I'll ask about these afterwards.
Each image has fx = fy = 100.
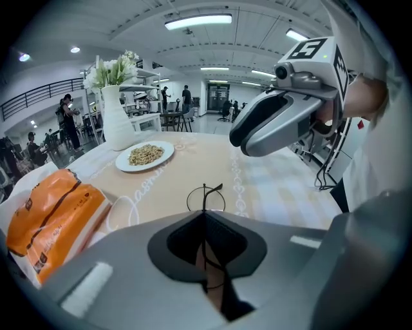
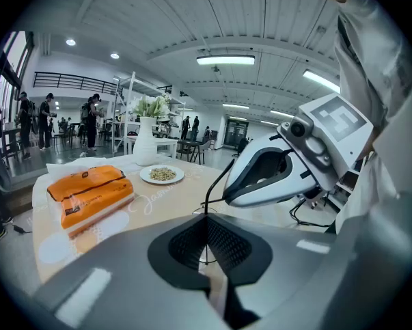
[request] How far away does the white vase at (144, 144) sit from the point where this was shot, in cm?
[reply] The white vase at (144, 144) is at a depth of 37.5 cm.
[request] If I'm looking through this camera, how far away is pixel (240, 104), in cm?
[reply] Seen from the camera, pixel (240, 104) lies at a depth of 433.4 cm.
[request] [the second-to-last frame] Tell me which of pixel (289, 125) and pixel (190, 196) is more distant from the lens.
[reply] Between pixel (289, 125) and pixel (190, 196), the greater distance from the camera belongs to pixel (190, 196).
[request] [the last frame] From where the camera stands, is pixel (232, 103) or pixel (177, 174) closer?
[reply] Comparing pixel (232, 103) with pixel (177, 174), the nearer to the camera is pixel (177, 174).
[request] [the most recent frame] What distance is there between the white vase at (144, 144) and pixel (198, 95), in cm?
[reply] Taking depth into account, the white vase at (144, 144) and pixel (198, 95) are 501.2 cm apart.
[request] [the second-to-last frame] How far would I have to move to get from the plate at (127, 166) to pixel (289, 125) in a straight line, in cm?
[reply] A string stretched from the plate at (127, 166) to pixel (289, 125) would measure 27.7 cm.
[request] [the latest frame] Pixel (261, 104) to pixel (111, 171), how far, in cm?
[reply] Pixel (111, 171) lies at a distance from pixel (261, 104) of about 566.8 cm.
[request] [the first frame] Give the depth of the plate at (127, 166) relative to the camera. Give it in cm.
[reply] The plate at (127, 166) sits 18.3 cm from the camera.
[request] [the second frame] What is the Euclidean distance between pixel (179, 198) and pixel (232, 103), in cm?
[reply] The real-world distance between pixel (179, 198) and pixel (232, 103) is approximately 522.1 cm.
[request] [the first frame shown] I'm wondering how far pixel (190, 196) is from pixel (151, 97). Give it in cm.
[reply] The estimated distance from pixel (190, 196) to pixel (151, 97) is 314.3 cm.
